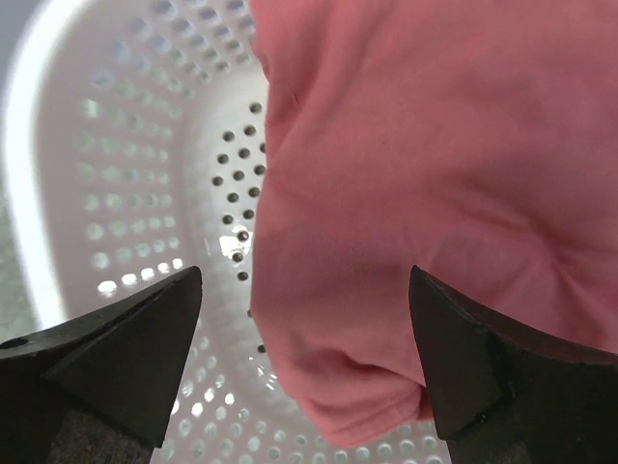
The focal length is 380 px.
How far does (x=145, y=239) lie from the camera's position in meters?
0.17

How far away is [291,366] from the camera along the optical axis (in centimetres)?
16.3

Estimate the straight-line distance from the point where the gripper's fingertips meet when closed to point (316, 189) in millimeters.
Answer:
35

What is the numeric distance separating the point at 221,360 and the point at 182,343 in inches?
2.91

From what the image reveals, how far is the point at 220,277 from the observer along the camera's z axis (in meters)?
0.20

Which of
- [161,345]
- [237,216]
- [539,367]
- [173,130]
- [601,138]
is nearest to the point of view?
[539,367]

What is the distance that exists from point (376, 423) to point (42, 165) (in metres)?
0.17

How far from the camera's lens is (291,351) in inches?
6.39

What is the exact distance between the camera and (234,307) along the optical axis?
0.663 feet

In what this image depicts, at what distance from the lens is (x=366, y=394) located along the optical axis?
0.16m

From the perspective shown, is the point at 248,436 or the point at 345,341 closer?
the point at 345,341

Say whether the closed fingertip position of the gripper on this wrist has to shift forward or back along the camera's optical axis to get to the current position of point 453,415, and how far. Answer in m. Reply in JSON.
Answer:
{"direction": "back", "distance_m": 0.049}

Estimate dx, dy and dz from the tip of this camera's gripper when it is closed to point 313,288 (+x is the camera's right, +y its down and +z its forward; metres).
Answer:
(0.004, 0.006, 0.010)

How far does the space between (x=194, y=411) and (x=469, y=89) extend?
7.18 inches

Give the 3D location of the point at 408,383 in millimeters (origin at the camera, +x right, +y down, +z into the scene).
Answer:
(39, 65, 162)

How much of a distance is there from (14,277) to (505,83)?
268 mm

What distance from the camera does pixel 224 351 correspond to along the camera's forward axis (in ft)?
0.65

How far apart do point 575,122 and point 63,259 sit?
197 mm

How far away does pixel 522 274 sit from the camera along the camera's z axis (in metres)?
0.16

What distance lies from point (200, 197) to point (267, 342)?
8.0 cm

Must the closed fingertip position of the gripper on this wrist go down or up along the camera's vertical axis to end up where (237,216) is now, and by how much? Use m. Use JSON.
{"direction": "up", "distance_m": 0.026}

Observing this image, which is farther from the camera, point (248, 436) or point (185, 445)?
point (248, 436)

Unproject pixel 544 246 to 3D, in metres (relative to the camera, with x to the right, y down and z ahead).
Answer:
(0.097, 0.007, 0.160)

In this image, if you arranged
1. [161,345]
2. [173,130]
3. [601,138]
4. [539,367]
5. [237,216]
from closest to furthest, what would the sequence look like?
1. [539,367]
2. [161,345]
3. [601,138]
4. [173,130]
5. [237,216]

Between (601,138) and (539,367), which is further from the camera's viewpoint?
(601,138)

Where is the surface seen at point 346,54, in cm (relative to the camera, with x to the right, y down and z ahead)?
(1.1, -6.6, 14.2)

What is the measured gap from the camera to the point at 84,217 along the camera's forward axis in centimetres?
14.1
